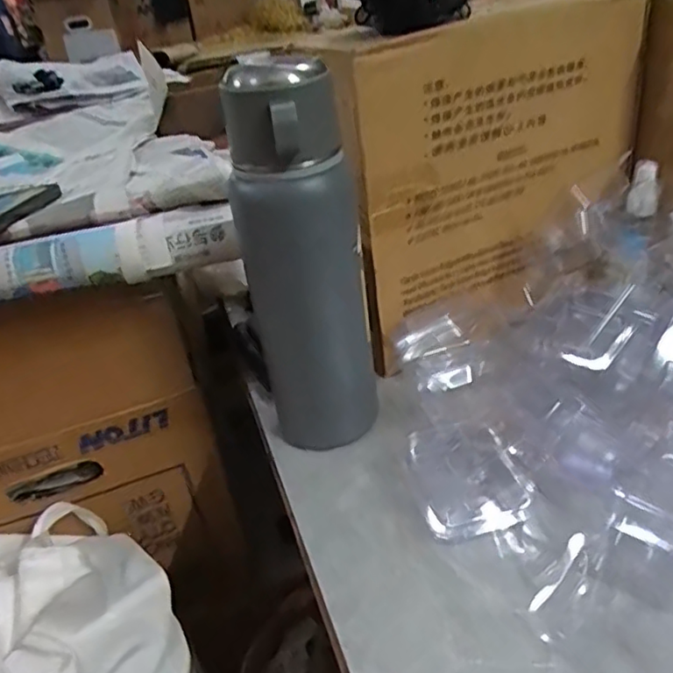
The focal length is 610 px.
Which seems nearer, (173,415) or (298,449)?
(298,449)

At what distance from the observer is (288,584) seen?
785 mm

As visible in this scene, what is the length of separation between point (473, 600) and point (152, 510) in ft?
1.326

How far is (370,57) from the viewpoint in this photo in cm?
41.1

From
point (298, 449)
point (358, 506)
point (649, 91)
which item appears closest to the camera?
point (358, 506)

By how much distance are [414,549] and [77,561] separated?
24.9 cm

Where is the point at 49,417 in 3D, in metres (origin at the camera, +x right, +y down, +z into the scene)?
(-0.288, 0.081, 0.616)

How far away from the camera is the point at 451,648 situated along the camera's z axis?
1.104ft

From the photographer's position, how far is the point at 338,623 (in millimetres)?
359

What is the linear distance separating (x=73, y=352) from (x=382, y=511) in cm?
31.7

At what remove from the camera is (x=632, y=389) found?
0.466 m

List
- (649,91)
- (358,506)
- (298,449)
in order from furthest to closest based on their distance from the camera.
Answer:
(649,91) > (298,449) > (358,506)

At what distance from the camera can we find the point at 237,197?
1.302 feet

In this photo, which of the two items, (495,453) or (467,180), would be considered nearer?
(495,453)

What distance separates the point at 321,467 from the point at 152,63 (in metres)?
0.742

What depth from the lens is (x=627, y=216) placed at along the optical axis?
53.3 centimetres

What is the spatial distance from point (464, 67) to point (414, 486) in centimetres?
30.6

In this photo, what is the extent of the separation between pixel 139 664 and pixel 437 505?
0.992 ft

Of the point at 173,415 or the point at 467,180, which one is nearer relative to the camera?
the point at 467,180

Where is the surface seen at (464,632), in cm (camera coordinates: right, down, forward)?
(7.1, 16.6, 34.4)

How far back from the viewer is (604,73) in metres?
0.512

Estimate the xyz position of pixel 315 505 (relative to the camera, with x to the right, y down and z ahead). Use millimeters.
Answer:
(-15, 120, 435)

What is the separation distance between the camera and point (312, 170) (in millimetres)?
376
